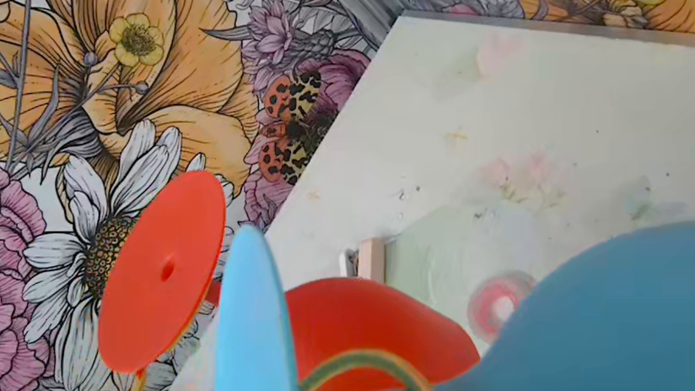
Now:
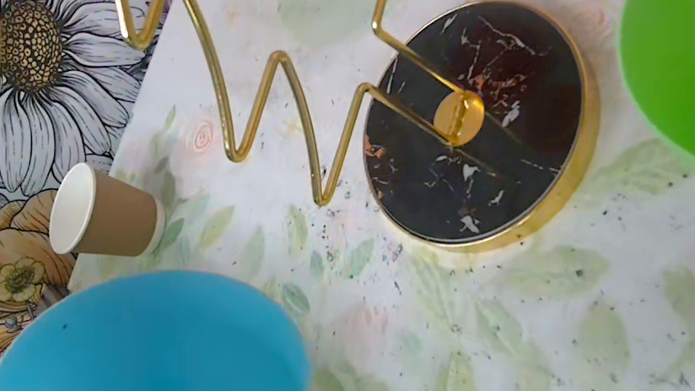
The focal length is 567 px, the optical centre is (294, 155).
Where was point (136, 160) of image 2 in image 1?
out of view
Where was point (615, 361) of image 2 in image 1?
out of view
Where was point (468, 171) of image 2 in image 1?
out of view
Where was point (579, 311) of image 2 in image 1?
out of view
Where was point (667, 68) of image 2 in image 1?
out of view
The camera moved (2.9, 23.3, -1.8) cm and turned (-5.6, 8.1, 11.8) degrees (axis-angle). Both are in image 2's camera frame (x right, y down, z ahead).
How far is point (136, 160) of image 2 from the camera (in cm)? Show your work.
Same point in image 1: out of view, so can't triangulate
Depth ≈ 69.5 cm
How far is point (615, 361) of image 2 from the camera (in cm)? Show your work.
Same point in image 1: out of view, so can't triangulate
Depth ≈ 28.6 cm
